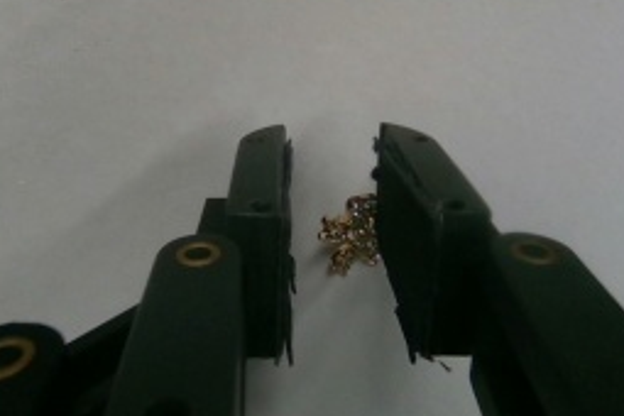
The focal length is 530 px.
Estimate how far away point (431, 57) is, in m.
0.140
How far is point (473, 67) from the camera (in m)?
0.141
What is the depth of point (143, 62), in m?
0.126
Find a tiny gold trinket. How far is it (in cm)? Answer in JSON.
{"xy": [353, 236], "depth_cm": 11.5}
